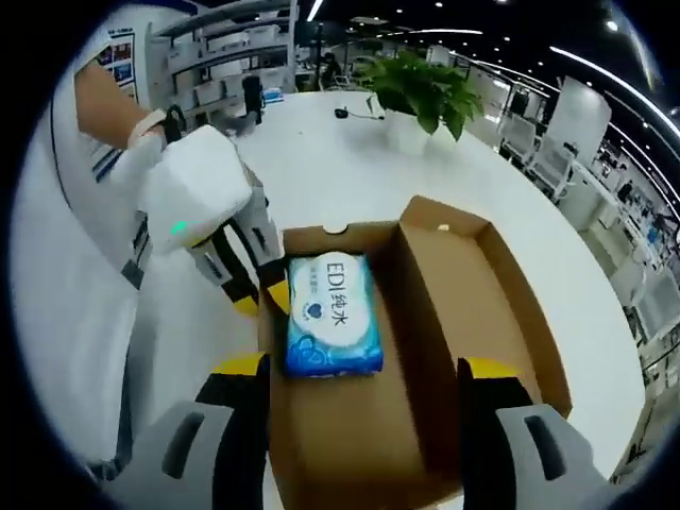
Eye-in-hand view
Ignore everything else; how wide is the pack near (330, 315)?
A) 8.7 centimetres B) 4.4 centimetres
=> A
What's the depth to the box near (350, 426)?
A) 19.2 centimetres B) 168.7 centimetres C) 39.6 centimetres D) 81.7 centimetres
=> A
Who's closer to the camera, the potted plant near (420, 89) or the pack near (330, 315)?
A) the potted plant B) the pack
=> B
